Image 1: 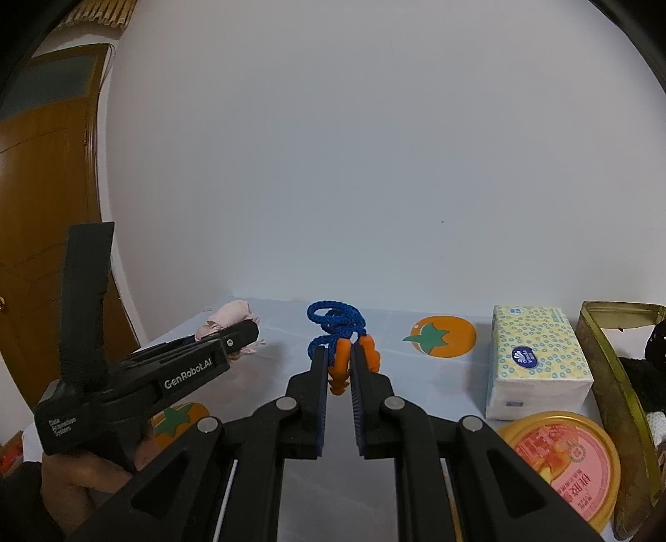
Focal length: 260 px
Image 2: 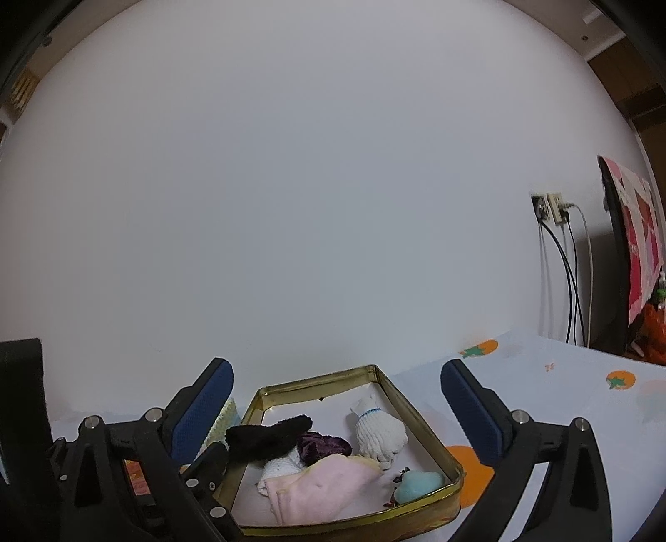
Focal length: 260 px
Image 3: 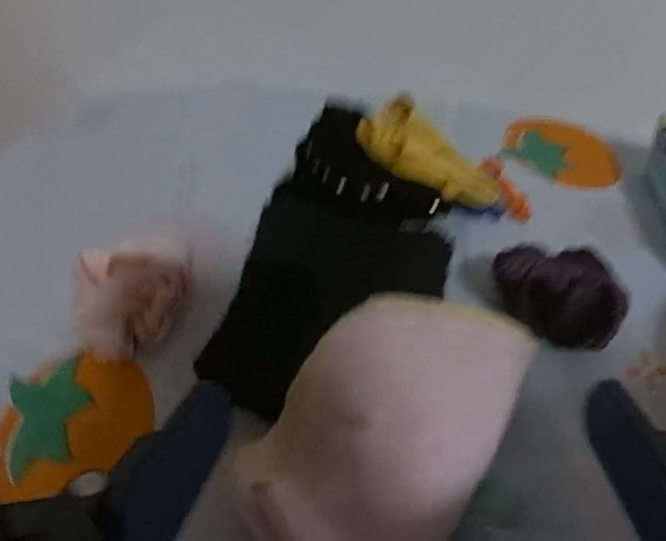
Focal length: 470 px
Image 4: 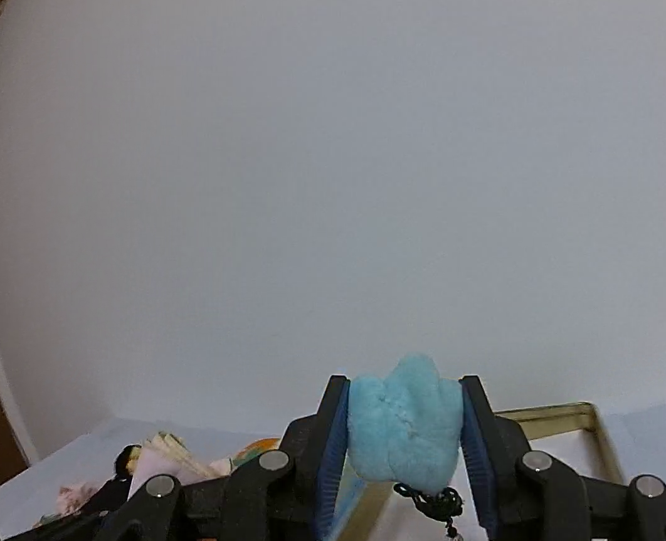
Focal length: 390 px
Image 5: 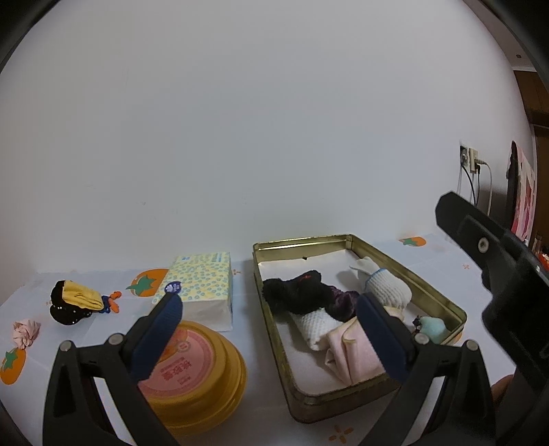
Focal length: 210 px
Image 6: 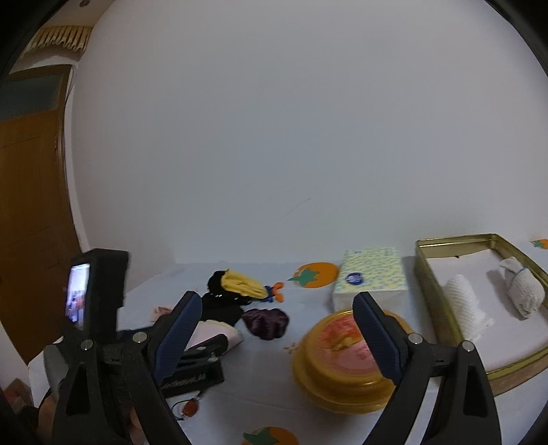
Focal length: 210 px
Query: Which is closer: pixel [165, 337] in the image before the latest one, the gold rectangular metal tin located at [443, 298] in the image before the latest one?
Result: pixel [165, 337] in the image before the latest one
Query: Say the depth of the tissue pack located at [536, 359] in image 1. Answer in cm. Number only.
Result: 18.1
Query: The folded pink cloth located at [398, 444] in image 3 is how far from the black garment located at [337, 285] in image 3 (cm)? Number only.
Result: 6.7
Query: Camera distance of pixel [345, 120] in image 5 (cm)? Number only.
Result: 34.6
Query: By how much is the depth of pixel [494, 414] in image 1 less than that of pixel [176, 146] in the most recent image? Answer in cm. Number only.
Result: 27.5
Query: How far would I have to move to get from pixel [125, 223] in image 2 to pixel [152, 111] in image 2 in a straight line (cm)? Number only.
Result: 23.5
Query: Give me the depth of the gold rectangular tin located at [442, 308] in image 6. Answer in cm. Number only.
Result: 17.2
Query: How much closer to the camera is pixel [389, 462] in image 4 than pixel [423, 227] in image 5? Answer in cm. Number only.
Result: 38.6
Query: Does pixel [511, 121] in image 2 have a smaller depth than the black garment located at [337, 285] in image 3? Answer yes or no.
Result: No
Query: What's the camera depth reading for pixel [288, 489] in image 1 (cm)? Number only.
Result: 16.5
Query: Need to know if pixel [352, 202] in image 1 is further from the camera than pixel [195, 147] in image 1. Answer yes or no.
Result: No
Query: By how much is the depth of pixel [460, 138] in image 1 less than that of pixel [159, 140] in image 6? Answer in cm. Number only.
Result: 19.4
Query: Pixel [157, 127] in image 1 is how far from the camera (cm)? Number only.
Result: 49.6
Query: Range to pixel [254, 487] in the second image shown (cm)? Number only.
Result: 19.0
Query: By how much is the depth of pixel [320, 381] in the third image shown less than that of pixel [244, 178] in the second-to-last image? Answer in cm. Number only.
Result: 24.4
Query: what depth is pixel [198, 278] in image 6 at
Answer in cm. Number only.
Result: 50.1
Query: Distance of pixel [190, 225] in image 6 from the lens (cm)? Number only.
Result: 52.8
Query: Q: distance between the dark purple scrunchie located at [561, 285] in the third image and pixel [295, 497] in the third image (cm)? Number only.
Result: 10.3
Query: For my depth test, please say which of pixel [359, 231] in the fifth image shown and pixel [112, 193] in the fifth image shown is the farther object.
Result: pixel [359, 231] in the fifth image shown
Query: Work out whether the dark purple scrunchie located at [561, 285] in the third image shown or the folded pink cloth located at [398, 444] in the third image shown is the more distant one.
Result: dark purple scrunchie
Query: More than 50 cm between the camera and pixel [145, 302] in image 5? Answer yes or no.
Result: No
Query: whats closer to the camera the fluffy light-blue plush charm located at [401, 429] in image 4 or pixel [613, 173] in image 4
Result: fluffy light-blue plush charm located at [401, 429] in image 4
